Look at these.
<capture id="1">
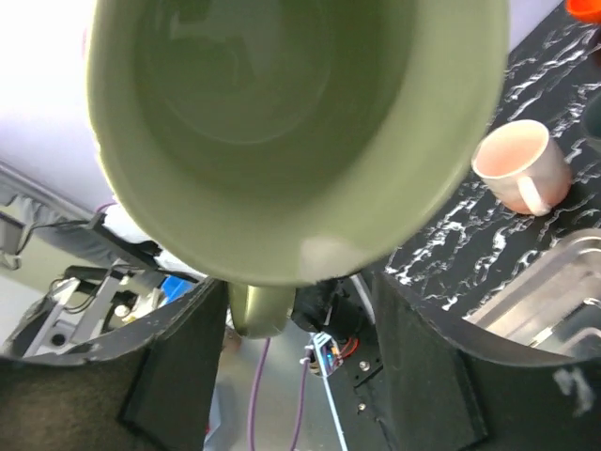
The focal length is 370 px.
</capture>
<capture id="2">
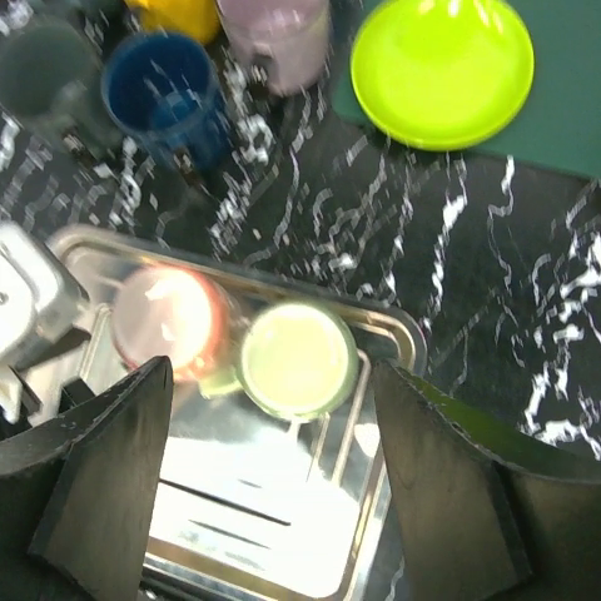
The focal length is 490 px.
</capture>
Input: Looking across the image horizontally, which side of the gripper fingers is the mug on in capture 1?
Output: right
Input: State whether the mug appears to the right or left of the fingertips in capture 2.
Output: left
